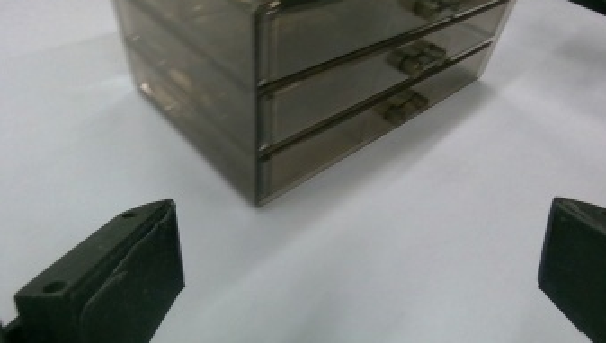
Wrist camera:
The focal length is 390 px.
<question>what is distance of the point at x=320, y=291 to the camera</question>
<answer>Roughly 17.5 cm from the viewpoint.</answer>
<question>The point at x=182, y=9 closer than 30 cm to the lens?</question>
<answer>yep</answer>
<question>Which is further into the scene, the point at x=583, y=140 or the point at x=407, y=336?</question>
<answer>I think the point at x=583, y=140.</answer>
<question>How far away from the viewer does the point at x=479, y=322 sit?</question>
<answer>It's roughly 17.1 cm from the lens.</answer>
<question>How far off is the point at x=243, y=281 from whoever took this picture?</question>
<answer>About 17.5 cm from the camera.</answer>
